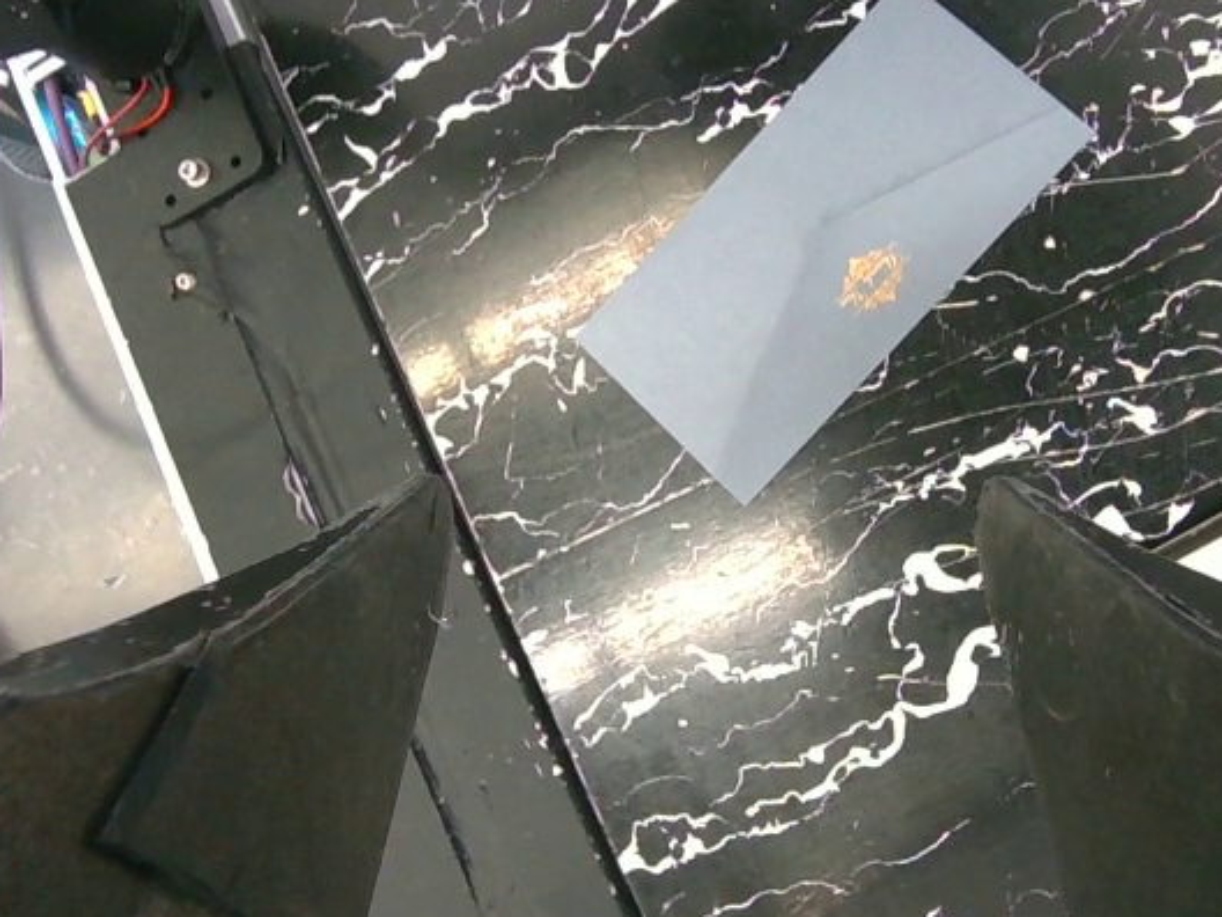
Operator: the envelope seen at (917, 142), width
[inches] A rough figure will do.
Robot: 4 in.
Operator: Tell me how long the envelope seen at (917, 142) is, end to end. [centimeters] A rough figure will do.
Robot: 22 cm.
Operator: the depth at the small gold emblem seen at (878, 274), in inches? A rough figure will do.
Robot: 16 in.
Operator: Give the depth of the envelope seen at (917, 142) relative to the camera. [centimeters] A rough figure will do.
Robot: 39 cm.
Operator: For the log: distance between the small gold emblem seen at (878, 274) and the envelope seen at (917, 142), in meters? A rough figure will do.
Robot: 0.06 m.
